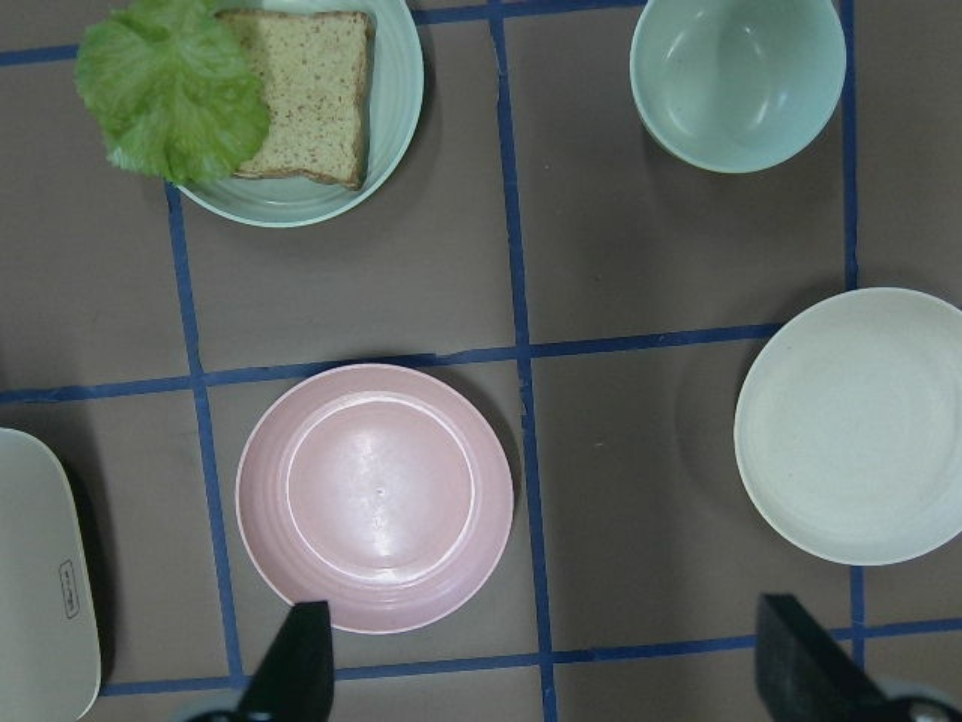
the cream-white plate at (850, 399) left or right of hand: Right
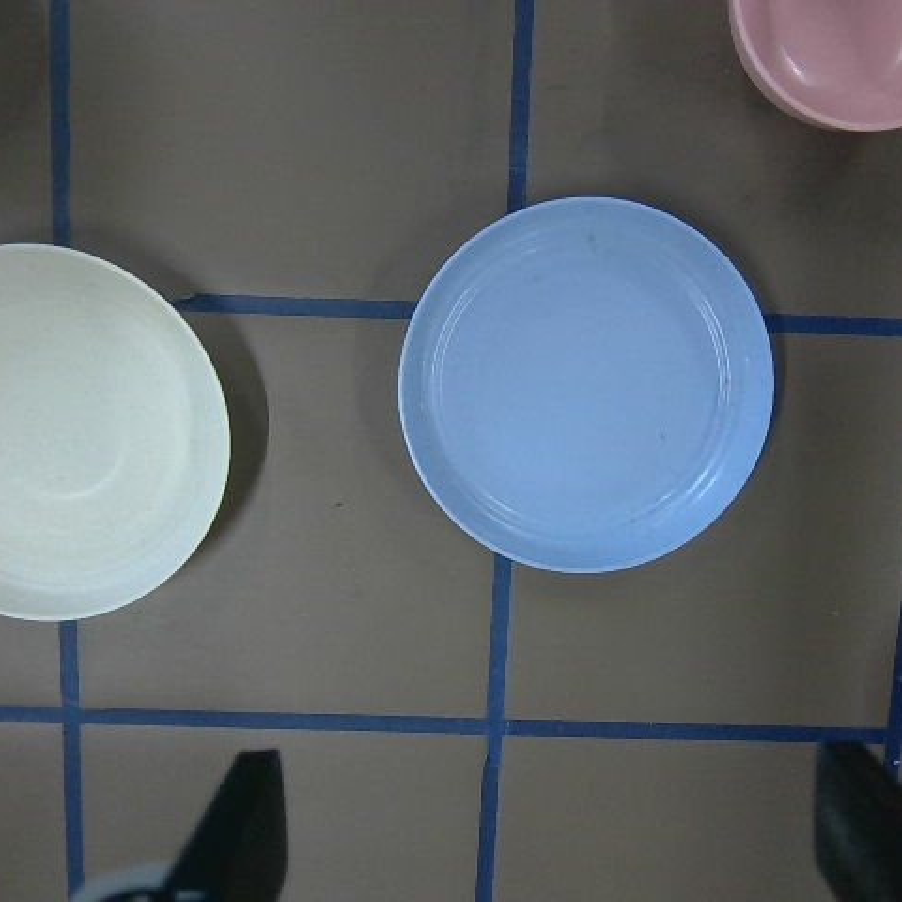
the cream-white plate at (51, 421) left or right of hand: Left
